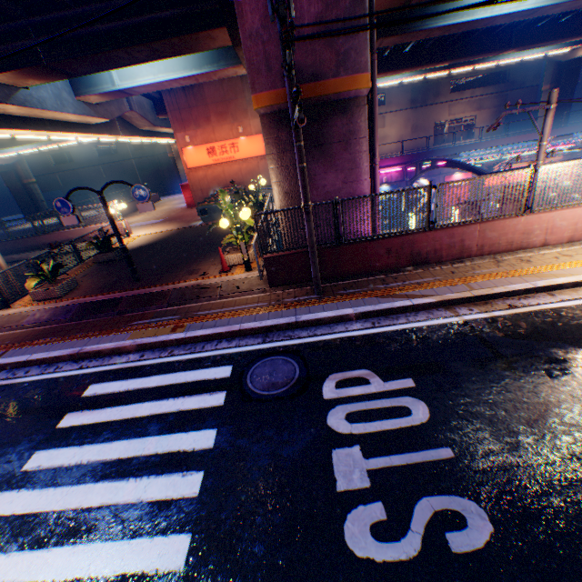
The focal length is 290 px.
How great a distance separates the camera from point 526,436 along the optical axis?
3.89 m

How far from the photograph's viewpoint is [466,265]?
26.5 ft

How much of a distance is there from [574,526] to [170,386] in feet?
20.1

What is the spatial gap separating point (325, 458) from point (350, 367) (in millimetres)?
1863

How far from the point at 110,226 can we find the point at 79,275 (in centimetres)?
730

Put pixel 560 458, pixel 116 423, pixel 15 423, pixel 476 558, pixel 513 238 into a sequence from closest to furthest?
pixel 476 558 → pixel 560 458 → pixel 116 423 → pixel 15 423 → pixel 513 238

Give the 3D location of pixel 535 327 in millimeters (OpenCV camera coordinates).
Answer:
(4815, 726, 5738)

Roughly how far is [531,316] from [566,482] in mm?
3649

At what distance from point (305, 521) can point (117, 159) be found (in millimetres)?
56469

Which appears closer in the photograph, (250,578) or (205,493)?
(250,578)

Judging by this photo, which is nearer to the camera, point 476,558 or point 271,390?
point 476,558

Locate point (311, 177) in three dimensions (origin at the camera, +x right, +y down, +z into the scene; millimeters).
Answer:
(627, -3471, 8922)

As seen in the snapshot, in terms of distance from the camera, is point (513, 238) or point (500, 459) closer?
point (500, 459)

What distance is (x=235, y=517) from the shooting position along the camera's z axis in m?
3.58

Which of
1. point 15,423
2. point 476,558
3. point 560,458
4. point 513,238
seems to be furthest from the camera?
point 513,238

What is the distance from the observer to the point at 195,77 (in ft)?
52.4

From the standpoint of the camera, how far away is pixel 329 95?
7.95 metres

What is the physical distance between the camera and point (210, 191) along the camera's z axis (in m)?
25.4

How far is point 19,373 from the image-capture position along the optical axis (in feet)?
23.6

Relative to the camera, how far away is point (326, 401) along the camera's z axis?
4945 mm

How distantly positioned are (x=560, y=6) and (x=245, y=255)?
21.0 meters

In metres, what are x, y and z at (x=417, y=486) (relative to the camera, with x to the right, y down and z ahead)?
(1.55, 2.40, 3.56)

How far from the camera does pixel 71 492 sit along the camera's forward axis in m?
4.21
